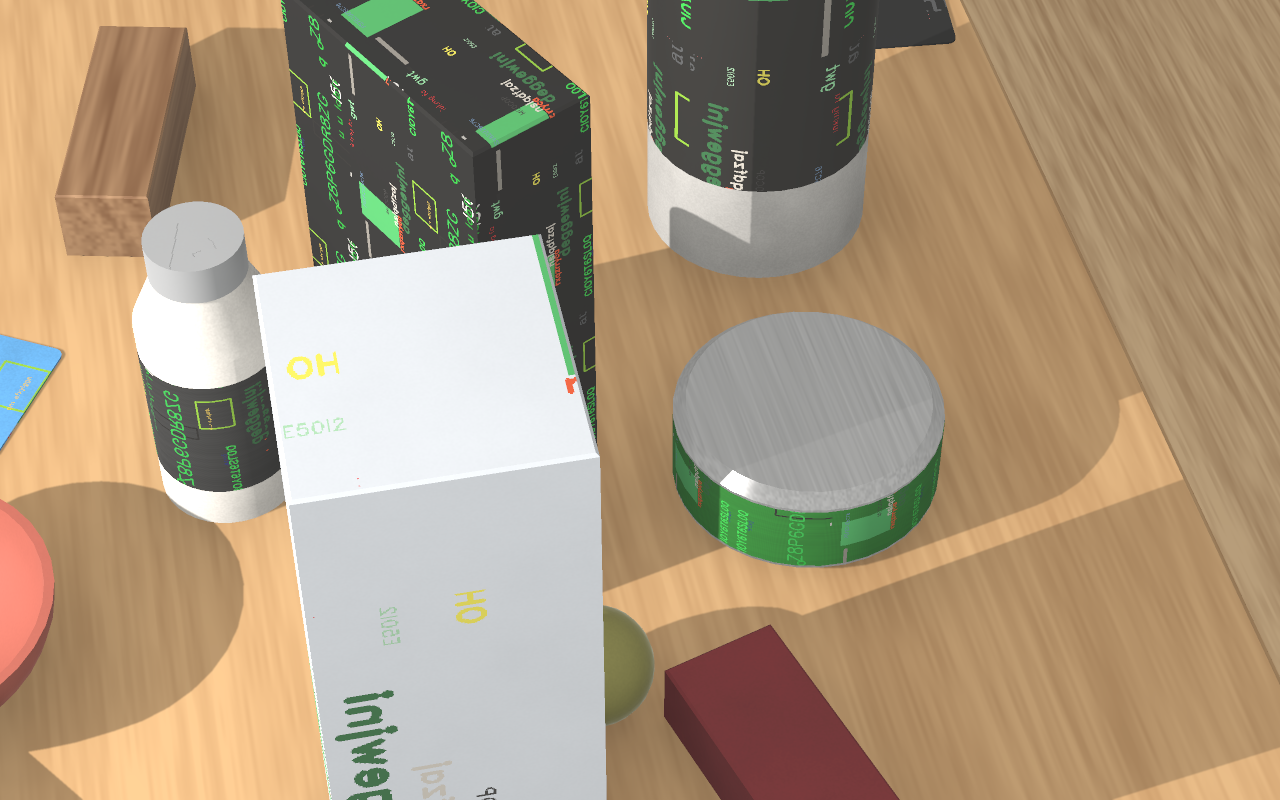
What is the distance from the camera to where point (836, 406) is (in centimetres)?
85.2

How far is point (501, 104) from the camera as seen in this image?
709 millimetres

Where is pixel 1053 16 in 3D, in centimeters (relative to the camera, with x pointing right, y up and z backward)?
(30.4, 28.2, -201.5)

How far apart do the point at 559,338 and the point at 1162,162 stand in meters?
1.339

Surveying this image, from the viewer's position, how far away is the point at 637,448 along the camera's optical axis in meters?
0.887

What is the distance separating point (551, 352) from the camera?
62.8 centimetres

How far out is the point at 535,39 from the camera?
102.9 centimetres

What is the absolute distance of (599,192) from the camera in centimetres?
97.1

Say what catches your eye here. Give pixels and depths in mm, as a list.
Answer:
- can (807, 439): 843 mm
- box (442, 523): 613 mm

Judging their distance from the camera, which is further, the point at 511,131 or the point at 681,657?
the point at 681,657

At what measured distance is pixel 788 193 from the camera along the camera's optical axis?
0.914 metres

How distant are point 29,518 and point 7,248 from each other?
12.6 cm

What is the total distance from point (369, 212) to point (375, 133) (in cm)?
3.5

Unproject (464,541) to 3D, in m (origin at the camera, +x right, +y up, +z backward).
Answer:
(-0.040, -0.032, -0.619)

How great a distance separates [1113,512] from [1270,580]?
818 millimetres

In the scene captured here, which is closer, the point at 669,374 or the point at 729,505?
the point at 729,505

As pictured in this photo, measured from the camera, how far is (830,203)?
92.7 cm

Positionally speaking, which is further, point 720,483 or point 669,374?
point 669,374
